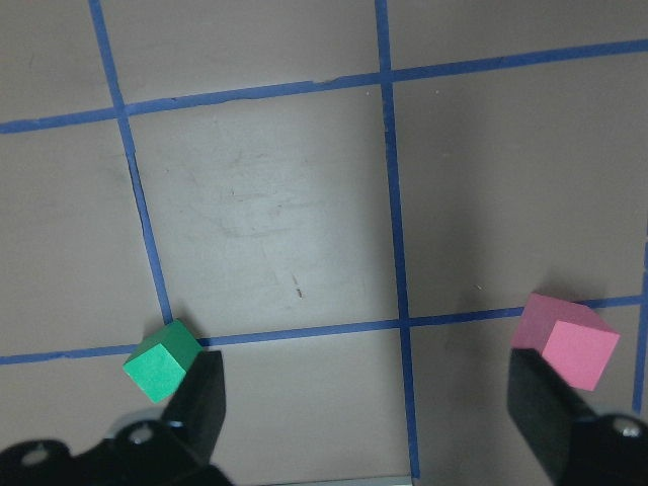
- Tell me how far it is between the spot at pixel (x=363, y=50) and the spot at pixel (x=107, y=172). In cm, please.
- Roughly 25.9 centimetres.
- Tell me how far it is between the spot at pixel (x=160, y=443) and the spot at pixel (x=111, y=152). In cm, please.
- Roughly 39.9 centimetres.
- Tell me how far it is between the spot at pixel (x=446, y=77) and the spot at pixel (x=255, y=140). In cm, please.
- Roughly 17.6 centimetres.
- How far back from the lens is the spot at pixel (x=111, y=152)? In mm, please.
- It's about 435 millimetres away.
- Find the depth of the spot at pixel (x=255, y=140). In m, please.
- About 0.429 metres from the camera.
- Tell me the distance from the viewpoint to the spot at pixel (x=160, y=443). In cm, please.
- Estimated at 9.5 centimetres.
